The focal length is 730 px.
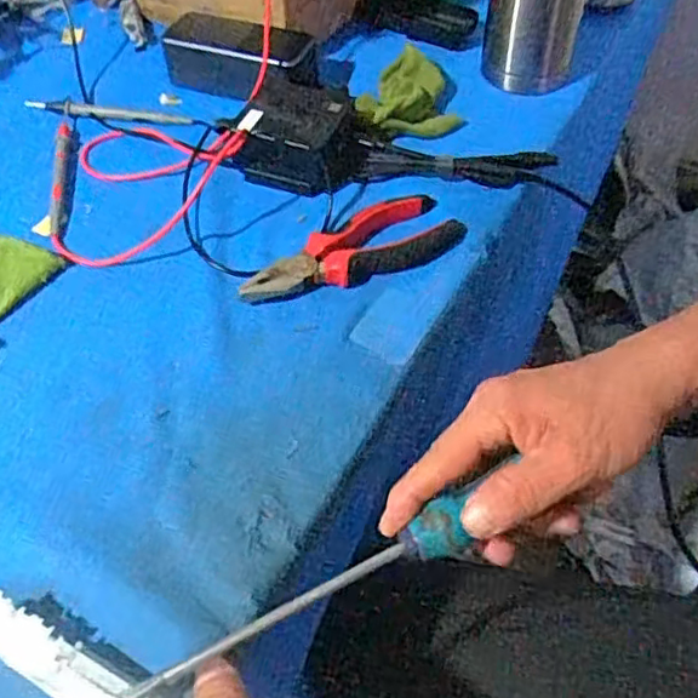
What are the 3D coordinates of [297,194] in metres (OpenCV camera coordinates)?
(-0.039, -0.119, 0.551)

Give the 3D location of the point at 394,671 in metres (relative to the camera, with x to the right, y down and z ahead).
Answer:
(0.034, 0.239, 0.569)

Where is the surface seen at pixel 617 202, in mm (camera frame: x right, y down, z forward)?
(388, -212, 1028)

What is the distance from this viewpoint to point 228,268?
507mm

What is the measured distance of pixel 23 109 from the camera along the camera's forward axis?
61.9cm

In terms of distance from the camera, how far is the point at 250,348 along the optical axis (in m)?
0.473

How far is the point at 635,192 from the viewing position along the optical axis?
102.2 centimetres

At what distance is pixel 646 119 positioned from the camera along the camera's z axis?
37.99 inches

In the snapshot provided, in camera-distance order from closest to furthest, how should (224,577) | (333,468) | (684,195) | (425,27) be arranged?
(224,577) < (333,468) < (425,27) < (684,195)

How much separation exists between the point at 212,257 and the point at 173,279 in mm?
31

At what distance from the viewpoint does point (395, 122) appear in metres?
0.570

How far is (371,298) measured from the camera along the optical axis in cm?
48.5

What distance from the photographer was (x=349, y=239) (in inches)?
19.76

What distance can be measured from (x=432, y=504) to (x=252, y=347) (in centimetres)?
17.4

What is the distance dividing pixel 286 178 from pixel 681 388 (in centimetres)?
32.8

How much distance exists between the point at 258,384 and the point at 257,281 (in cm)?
6.9

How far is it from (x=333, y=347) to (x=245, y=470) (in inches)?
3.89

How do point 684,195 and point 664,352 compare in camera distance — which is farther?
point 684,195

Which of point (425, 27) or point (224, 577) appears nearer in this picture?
point (224, 577)

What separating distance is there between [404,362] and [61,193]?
0.986 feet

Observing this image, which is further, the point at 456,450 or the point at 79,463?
the point at 79,463

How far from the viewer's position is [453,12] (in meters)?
0.665

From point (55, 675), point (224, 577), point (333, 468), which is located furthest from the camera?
point (333, 468)
